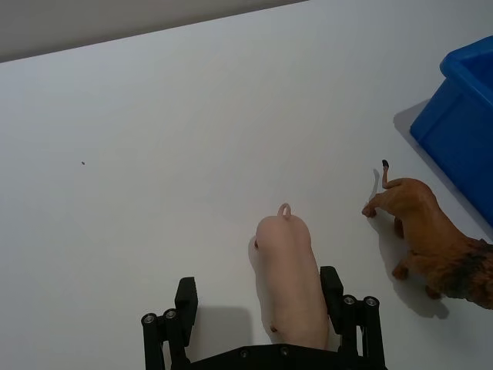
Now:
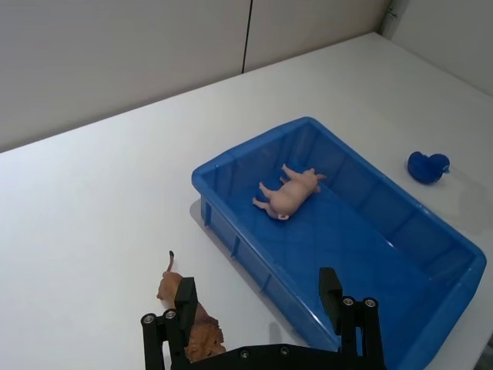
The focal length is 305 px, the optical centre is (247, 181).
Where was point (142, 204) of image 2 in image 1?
[335, 103]
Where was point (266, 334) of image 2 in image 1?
out of view
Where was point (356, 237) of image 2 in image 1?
out of view
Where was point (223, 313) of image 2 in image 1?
hidden
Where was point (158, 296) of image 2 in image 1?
[364, 211]
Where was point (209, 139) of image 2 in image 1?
[408, 44]
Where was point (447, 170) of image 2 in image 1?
out of view
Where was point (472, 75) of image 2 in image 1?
out of view
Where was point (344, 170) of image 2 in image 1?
out of view
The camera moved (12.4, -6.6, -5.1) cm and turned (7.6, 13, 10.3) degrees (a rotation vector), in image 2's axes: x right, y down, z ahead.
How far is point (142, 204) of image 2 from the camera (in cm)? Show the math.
In image 1: (335, 103)
Lens distortion: small
With the camera's turn undone = (335, 103) rotated by (-7.6, -13, -10.3) degrees = (252, 139)
Disparity in x = 252 - 142 = 110 px
Pixels from centre = 252 - 247 = 5 px
Depth = (focal length × move right - pixels from centre × move ahead) / disparity = (305 × 12.4 - 5 × (-5.1)) / 110 = (3782 - (-25.5)) / 110 = 3807.5 / 110 = 34.6 cm
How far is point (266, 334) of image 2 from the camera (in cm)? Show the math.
In image 1: out of view, so can't triangulate
Depth ≈ 27.9 cm
